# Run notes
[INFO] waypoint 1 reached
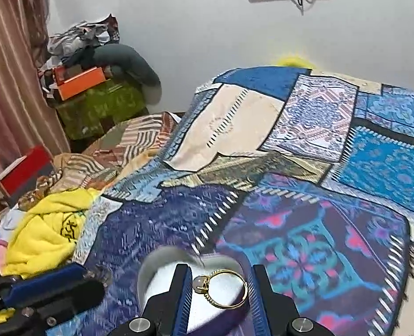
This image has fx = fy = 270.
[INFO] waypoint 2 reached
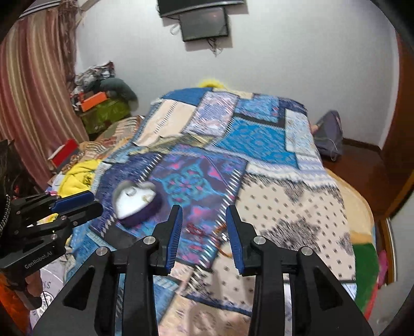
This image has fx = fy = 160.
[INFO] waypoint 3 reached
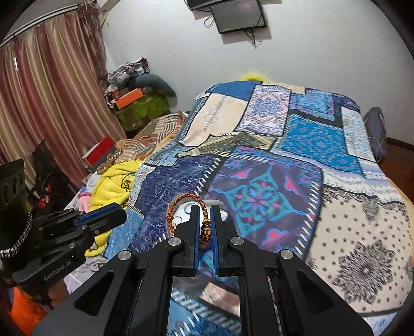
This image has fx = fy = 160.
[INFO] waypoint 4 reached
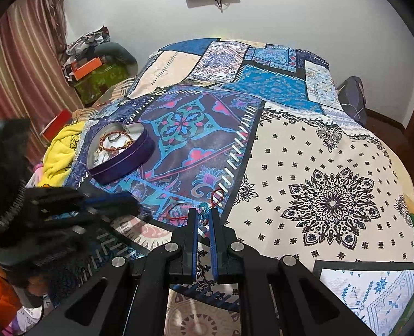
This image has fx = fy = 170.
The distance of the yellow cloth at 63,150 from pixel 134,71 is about 1.50 m.
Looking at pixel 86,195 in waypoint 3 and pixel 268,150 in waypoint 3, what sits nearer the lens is pixel 268,150 in waypoint 3.
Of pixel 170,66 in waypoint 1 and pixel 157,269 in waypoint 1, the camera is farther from pixel 170,66 in waypoint 1.
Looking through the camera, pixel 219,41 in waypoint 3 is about 1.04 m away.
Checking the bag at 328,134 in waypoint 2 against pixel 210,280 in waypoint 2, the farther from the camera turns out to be the bag at 328,134 in waypoint 2.
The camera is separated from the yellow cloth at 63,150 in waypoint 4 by 0.41 m.
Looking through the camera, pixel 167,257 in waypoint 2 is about 0.07 m away.
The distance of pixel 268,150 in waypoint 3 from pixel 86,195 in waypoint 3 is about 0.77 m.
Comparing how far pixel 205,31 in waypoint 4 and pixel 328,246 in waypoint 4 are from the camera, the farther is pixel 205,31 in waypoint 4.
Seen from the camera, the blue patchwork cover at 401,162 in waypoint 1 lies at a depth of 0.45 m.
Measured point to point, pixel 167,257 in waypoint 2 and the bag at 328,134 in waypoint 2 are 1.48 m apart.
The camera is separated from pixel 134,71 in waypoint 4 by 1.50 m.
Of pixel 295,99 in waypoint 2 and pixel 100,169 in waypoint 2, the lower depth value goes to pixel 100,169 in waypoint 2.
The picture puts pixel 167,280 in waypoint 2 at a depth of 0.19 m.
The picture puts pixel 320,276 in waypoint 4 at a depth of 0.08 m.
